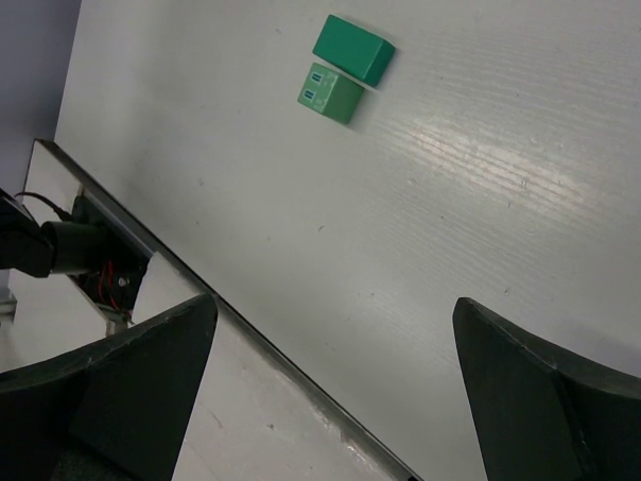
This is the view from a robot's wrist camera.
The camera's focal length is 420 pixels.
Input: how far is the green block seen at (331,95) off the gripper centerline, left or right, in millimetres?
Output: Left 7 mm
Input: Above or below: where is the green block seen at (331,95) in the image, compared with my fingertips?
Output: Above
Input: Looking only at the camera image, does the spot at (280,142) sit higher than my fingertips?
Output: Yes
